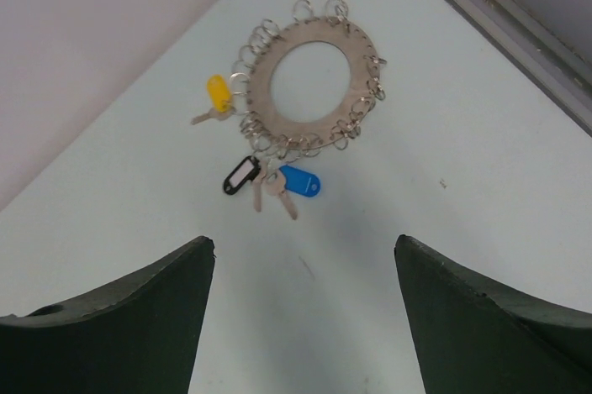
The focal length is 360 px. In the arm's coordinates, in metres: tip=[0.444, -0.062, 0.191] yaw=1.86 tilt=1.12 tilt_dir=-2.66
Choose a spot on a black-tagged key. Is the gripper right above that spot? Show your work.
Black-tagged key: pixel (246, 171)
Going straight down, the gripper lands at: (382, 261)
Error right in the image ≈ -0.130 m
Error up in the image ≈ 0.091 m
Image right, in the arm's axes = (cos(yaw), sin(yaw)) = (cos(1.86), sin(1.86)) = (-0.285, 0.958)
Image up, in the arm's axes = (-sin(yaw), cos(yaw)) = (-0.958, -0.285)
Move = error right · image right + error up · image up = -0.130 · (-0.285, 0.958) + 0.091 · (-0.958, -0.285) = (-0.050, -0.150) m
Target = tip + move = (0.444, -0.062) + (-0.050, -0.150) = (0.394, -0.212) m
Length of the move = √((-0.050)² + (-0.150)²) = 0.158 m
Lined up (within 0.02 m)? 0.158 ≥ 0.02, so no
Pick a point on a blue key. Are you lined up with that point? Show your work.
Blue key: pixel (301, 181)
Going straight down, the gripper lands at: (382, 261)
Error right in the image ≈ -0.070 m
Error up in the image ≈ 0.075 m
Image right, in the arm's axes = (cos(yaw), sin(yaw)) = (cos(1.86), sin(1.86)) = (-0.285, 0.958)
Image up, in the arm's axes = (-sin(yaw), cos(yaw)) = (-0.958, -0.285)
Move = error right · image right + error up · image up = -0.070 · (-0.285, 0.958) + 0.075 · (-0.958, -0.285) = (-0.052, -0.088) m
Target = tip + move = (0.444, -0.062) + (-0.052, -0.088) = (0.392, -0.150) m
Length of the move = √((-0.052)² + (-0.088)²) = 0.102 m
Lined up (within 0.02 m)? 0.102 ≥ 0.02, so no
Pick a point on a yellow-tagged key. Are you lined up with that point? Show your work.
Yellow-tagged key: pixel (217, 87)
Going straight down, the gripper lands at: (382, 261)
Error right in the image ≈ -0.167 m
Error up in the image ≈ 0.189 m
Image right, in the arm's axes = (cos(yaw), sin(yaw)) = (cos(1.86), sin(1.86)) = (-0.285, 0.958)
Image up, in the arm's axes = (-sin(yaw), cos(yaw)) = (-0.958, -0.285)
Move = error right · image right + error up · image up = -0.167 · (-0.285, 0.958) + 0.189 · (-0.958, -0.285) = (-0.133, -0.214) m
Target = tip + move = (0.444, -0.062) + (-0.133, -0.214) = (0.311, -0.276) m
Length of the move = √((-0.133)² + (-0.214)²) = 0.252 m
Lined up (within 0.02 m)? 0.252 ≥ 0.02, so no
